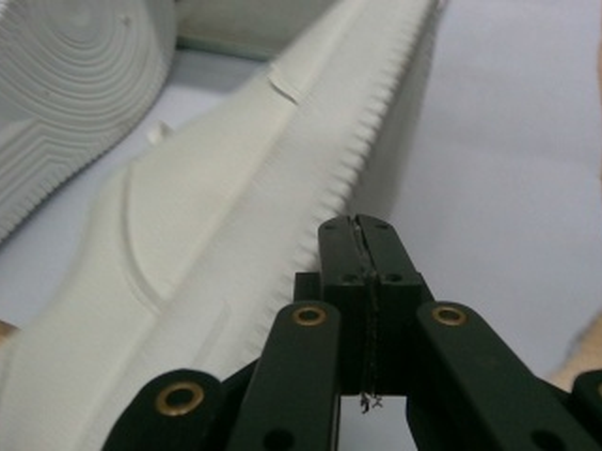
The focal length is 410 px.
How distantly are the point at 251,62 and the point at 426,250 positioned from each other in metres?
0.209

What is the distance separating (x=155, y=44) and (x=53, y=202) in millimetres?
130

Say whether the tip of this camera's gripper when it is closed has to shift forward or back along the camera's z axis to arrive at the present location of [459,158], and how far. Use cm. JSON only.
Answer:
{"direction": "forward", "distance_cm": 13.6}

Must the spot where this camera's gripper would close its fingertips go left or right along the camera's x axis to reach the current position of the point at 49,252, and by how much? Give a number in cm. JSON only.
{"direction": "left", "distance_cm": 16.0}

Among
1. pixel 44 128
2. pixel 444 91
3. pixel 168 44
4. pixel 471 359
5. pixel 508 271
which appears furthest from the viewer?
pixel 168 44

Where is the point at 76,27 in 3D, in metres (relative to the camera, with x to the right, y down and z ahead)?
(-0.132, -0.116, 0.243)

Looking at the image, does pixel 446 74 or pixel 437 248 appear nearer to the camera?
pixel 437 248

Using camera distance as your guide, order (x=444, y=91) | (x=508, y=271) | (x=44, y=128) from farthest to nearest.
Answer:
(x=444, y=91) > (x=44, y=128) > (x=508, y=271)

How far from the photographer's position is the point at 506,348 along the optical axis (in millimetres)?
61

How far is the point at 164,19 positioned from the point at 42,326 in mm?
222

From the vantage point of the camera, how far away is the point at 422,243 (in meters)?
0.219

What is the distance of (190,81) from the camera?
1.050 feet

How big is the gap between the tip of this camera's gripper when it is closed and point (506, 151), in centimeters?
18.4

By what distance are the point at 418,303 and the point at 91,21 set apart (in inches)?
10.51

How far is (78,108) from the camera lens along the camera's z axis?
10.07 inches

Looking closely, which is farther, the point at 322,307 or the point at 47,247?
the point at 47,247

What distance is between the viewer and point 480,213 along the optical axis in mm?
225

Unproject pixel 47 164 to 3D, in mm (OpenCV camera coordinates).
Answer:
(-152, -37, 250)

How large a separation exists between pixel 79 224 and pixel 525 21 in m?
0.359

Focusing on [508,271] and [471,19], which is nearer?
[508,271]

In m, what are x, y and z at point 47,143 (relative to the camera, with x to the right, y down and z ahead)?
(-0.150, -0.049, 0.247)

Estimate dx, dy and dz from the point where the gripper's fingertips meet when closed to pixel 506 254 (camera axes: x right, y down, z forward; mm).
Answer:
(95, 9, 98)

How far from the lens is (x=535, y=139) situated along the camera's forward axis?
24.9cm

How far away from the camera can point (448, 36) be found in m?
0.317

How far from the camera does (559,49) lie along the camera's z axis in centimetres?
29.4

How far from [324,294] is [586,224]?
0.662 ft

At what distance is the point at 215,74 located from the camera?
32.2 centimetres
